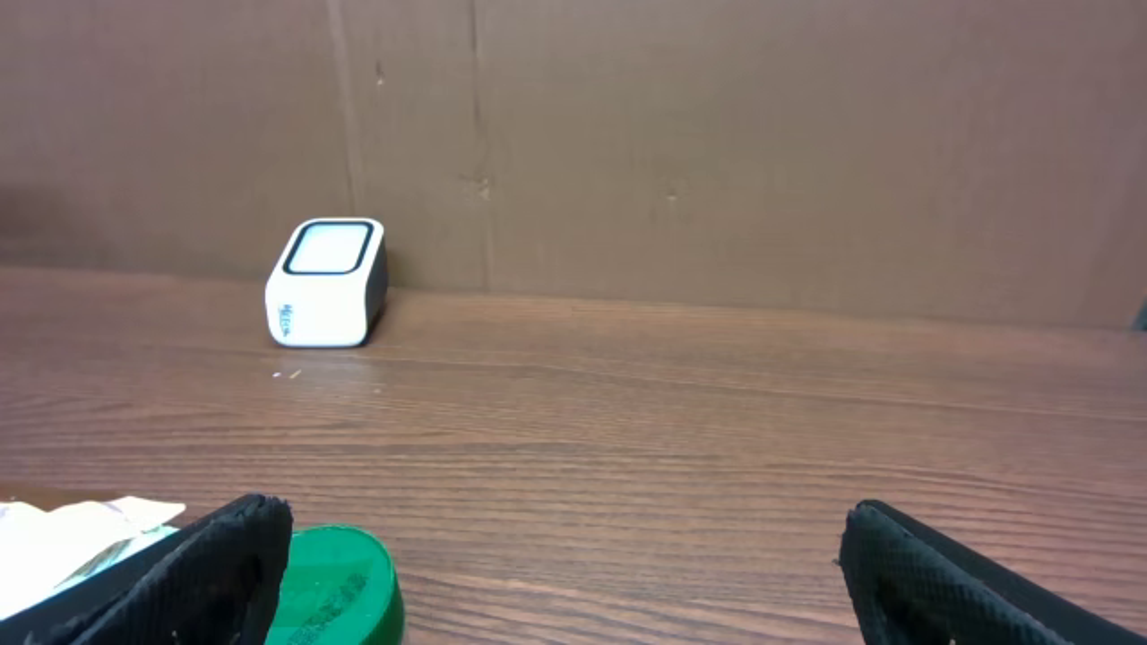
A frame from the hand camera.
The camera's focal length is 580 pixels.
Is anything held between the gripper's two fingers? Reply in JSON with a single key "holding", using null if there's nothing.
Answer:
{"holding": null}
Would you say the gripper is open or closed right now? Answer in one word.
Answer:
Open
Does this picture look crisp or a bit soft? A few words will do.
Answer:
A bit soft
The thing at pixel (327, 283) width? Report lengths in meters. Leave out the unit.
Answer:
0.104
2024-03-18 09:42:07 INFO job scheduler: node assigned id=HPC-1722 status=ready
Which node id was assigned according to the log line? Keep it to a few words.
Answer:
HPC-1722
